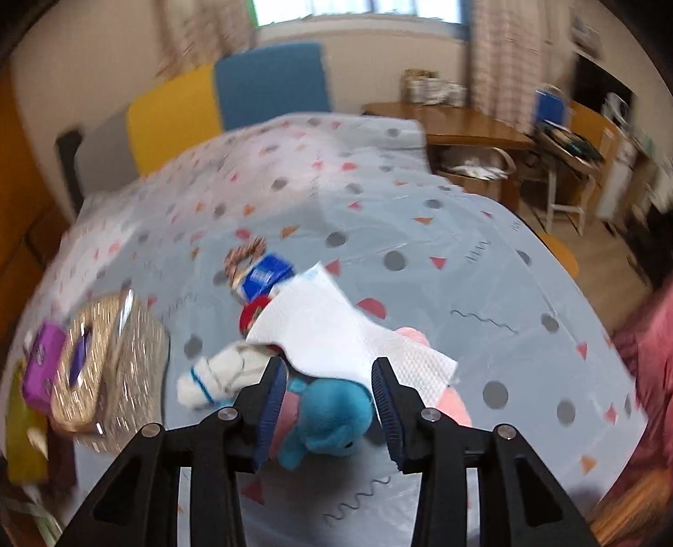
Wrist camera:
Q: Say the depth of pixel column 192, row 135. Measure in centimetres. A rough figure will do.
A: 75 cm.
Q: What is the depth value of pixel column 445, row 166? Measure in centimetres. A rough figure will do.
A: 84 cm.
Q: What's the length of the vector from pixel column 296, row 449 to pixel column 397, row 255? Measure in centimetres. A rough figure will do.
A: 28 cm.
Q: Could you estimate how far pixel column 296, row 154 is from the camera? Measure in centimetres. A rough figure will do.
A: 53 cm.
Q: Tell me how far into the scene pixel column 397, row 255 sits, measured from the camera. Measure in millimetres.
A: 364 mm.
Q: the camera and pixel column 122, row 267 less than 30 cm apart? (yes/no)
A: No.
